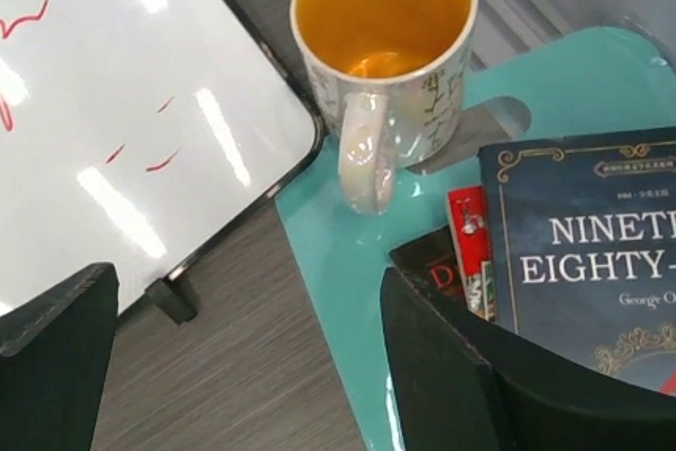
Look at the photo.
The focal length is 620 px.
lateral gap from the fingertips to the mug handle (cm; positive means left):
-5
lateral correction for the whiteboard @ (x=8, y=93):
left
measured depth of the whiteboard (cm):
34
